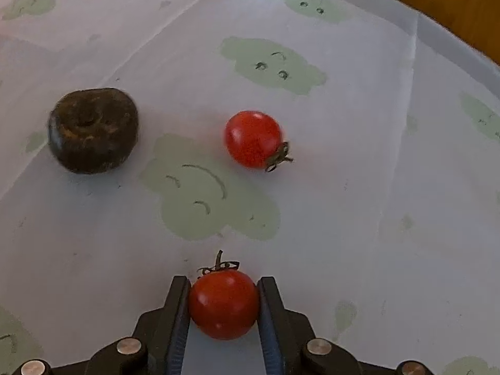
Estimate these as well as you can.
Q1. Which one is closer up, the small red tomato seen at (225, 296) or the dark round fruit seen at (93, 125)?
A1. The small red tomato.

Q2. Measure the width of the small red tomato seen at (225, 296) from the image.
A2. Approx. 1.0 in.

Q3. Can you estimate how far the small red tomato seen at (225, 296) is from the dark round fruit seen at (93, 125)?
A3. Approx. 3.5 in.

